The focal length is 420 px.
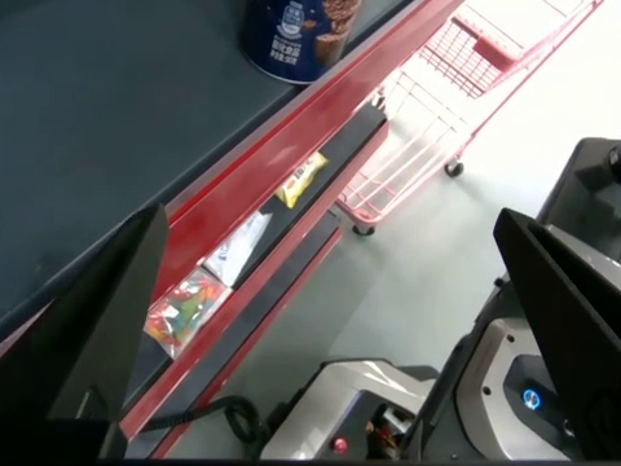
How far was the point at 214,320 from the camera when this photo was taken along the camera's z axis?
0.595 meters

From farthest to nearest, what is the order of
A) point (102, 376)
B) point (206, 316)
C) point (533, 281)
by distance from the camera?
point (206, 316) > point (533, 281) > point (102, 376)

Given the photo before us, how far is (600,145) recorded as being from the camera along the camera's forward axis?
21.95 inches

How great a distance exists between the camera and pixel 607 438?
0.084 meters

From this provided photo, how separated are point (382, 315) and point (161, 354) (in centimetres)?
82.8

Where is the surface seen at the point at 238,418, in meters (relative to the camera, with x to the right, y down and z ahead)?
(-0.167, 0.434, 0.973)

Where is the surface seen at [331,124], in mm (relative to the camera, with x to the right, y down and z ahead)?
(15, -76, 300)

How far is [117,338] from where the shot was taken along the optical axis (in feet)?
0.295

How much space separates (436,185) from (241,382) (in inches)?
38.36

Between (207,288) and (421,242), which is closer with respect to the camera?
(207,288)

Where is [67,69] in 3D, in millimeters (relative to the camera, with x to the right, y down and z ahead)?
(-130, -88, 223)

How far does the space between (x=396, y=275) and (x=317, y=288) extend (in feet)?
0.902

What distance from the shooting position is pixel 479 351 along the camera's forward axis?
384 mm

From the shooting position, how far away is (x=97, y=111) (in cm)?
21.5

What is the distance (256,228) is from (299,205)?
10.1 cm

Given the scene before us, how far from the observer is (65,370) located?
72 mm

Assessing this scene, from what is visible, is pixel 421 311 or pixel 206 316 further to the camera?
pixel 421 311

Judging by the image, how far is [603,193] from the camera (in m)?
0.514

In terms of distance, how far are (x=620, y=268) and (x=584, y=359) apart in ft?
1.534

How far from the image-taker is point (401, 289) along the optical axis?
1.319 metres

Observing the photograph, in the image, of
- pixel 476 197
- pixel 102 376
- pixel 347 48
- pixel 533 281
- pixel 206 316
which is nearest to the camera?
pixel 102 376

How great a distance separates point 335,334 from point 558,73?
178.0 centimetres

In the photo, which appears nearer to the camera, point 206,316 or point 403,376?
point 206,316
